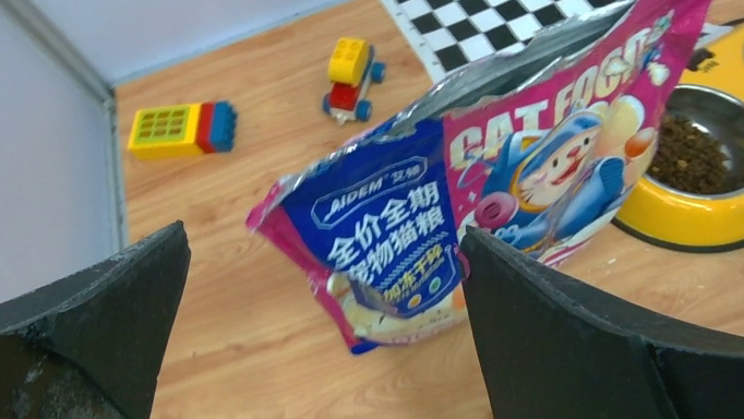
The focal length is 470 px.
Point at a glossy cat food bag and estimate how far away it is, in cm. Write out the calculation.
Pixel: (513, 156)
Endpoints: (312, 287), (692, 53)
Size in pixels = √((692 - 312)² + (287 - 53)²) = 446 px
Real size ≈ 29.9 cm
Distance from the camera = focal length · real size / size in pixels = 470 · 29.9 / 446 = 31.5 cm
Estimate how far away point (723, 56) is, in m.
0.519
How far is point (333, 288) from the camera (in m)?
0.317
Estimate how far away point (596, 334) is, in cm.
7.5
